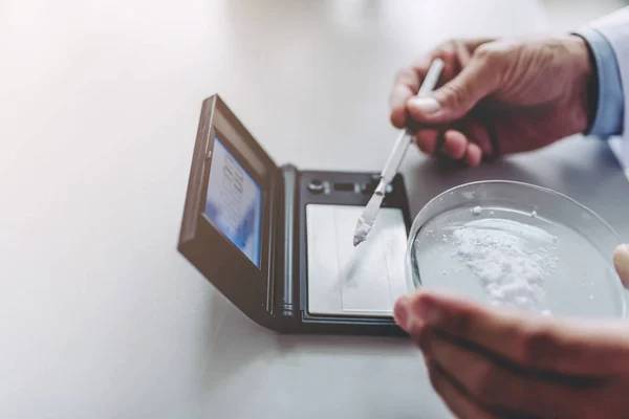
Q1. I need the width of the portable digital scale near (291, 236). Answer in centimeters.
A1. 7.5 centimeters

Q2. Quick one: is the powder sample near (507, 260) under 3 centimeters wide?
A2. Nope

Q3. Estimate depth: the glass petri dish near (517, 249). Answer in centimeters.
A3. 38.9 centimeters

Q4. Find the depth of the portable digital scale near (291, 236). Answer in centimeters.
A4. 41.5 centimeters

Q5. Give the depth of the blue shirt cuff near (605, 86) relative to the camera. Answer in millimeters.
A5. 482 millimeters

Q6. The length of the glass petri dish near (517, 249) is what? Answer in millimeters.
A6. 93 millimeters

